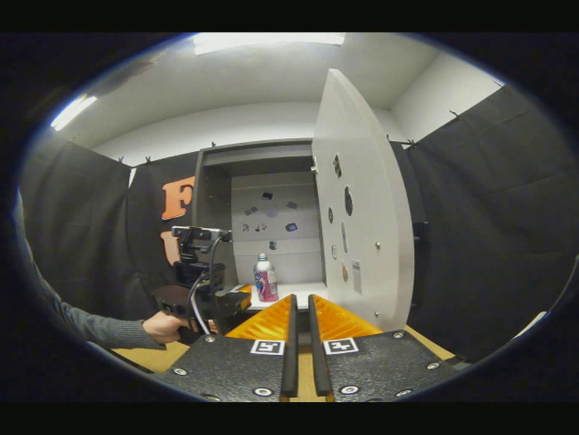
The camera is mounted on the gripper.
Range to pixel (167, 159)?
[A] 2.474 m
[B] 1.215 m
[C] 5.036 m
[B] 1.215 m
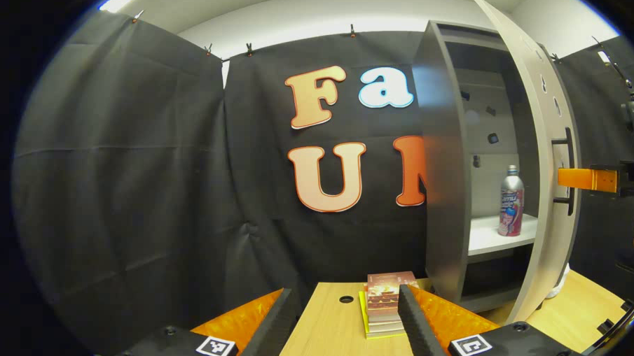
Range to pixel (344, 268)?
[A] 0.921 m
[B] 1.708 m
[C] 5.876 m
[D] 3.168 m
[A] 0.921 m
